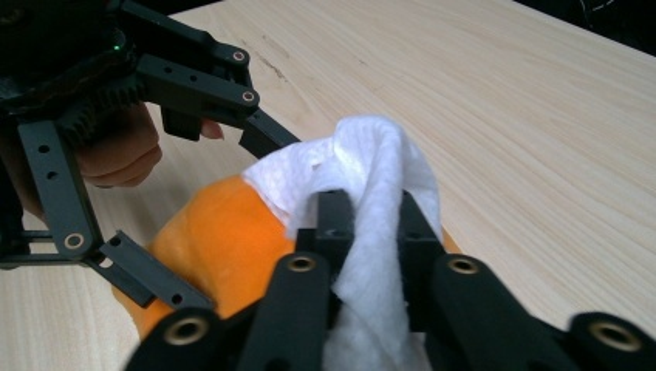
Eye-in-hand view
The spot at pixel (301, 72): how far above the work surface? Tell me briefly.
Relative to the work surface, the height of the spot at pixel (301, 72) is 0.000 m.
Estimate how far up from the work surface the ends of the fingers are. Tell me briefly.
The fingertips are 0.098 m off the work surface.
